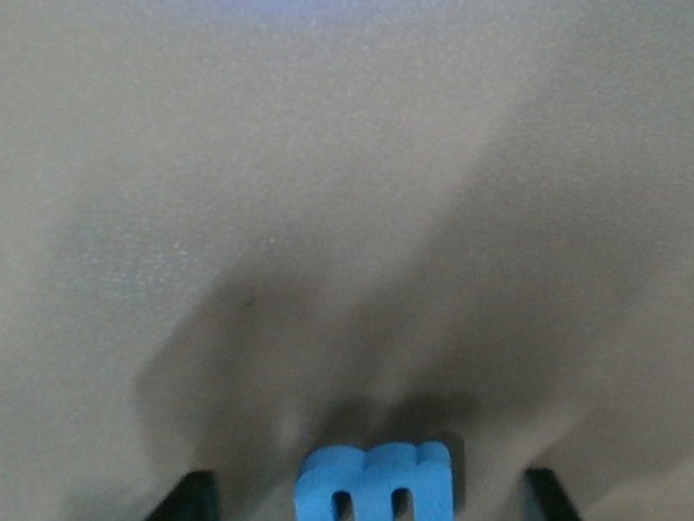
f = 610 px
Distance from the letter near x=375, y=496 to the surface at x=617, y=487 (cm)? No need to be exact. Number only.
6

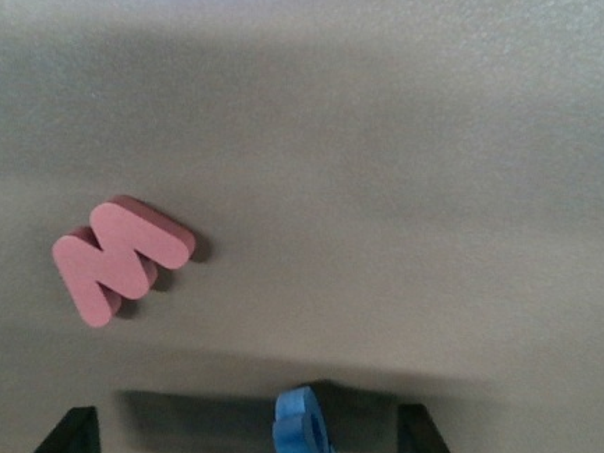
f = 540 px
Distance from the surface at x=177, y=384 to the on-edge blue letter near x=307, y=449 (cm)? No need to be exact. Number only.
4

